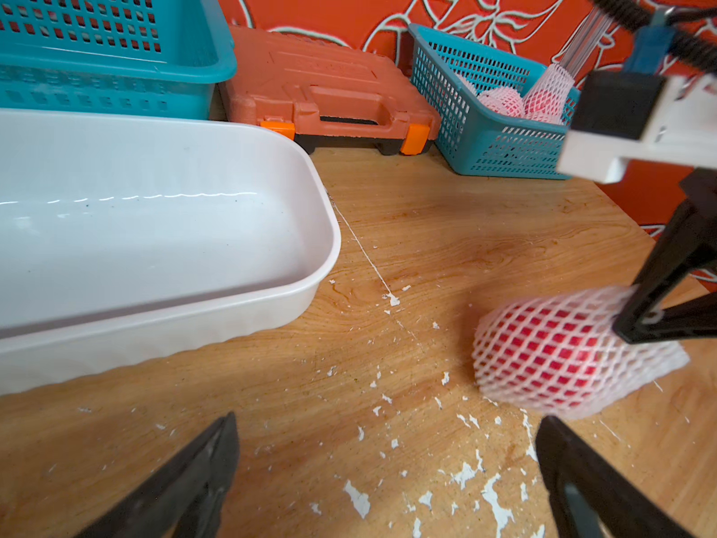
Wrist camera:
Question: What's the depth to point 275,227? In cm, please. Digits only.
Answer: 28.7

Question: I'd like the distance from the camera to point 190,515. In cm, please. Digits only.
Answer: 8.7

Question: Which is nearer to the camera, would you say: point 403,95 or point 492,470?
Answer: point 492,470

Question: Tell me which of point 173,169 and point 476,225 is more distant from the lens.
Answer: point 476,225

